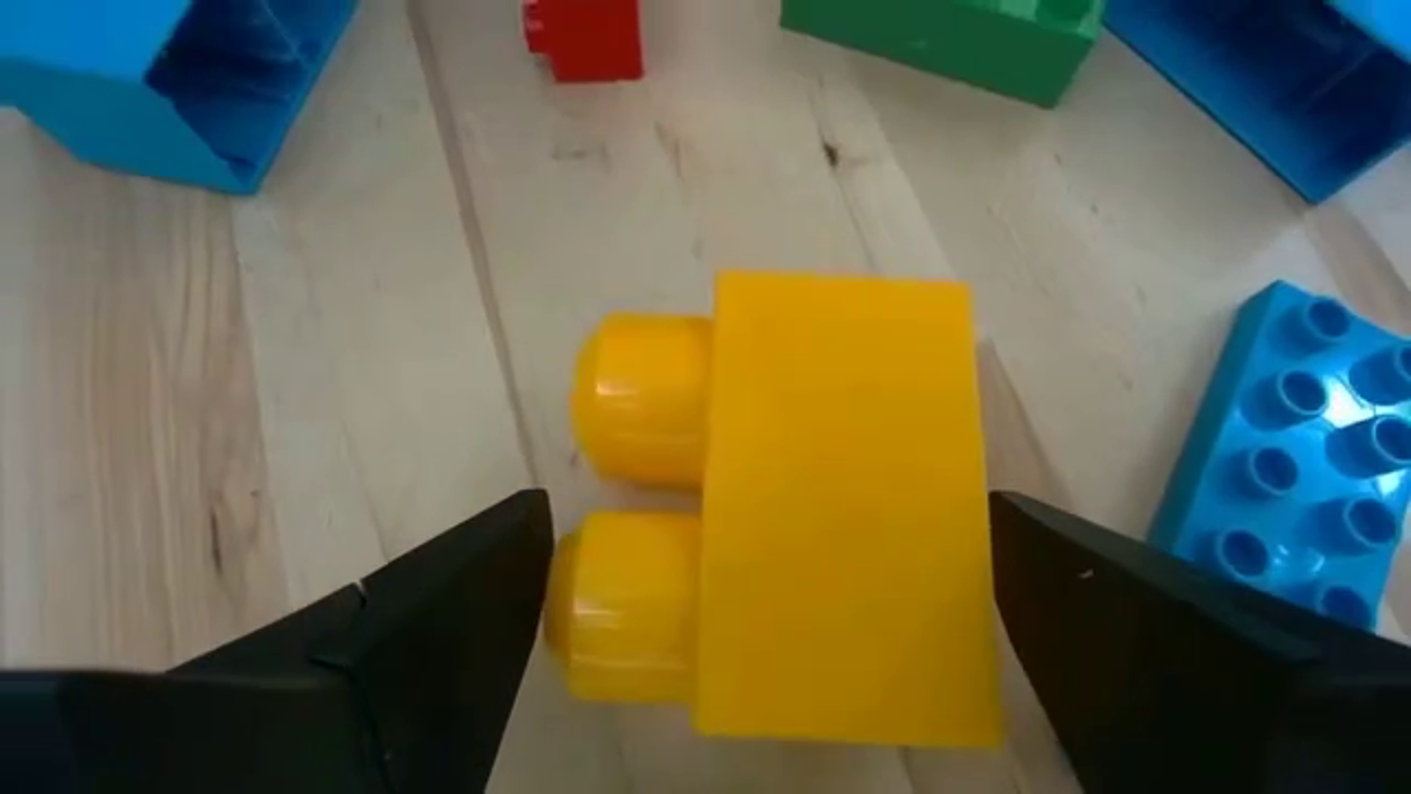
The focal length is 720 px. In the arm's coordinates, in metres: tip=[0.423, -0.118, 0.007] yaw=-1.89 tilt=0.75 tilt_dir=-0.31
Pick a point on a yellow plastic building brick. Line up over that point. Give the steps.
Yellow plastic building brick: pixel (827, 512)
Going straight down, the gripper lands at: (775, 528)
Gap right in the image ≈ 0.006 m
Gap up in the image ≈ -0.001 m
Image right, in the arm's axes = (cos(yaw), sin(yaw)) = (cos(-1.89), sin(-1.89)) = (-0.314, -0.949)
Image up, in the arm's axes = (-sin(yaw), cos(yaw)) = (0.949, -0.314)
Move = gap right × image right + gap up × image up = 0.006 × (-0.314, -0.949) + (-0.001) × (0.949, -0.314) = (-0.003, -0.005) m
Target = tip + move = (0.423, -0.118) + (-0.003, -0.005) = (0.420, -0.123) m
Length of the move = √((-0.003)² + (-0.005)²) = 0.006 m
Lined up before the move (within 0.02 m)? 0.006 < 0.02, so yes
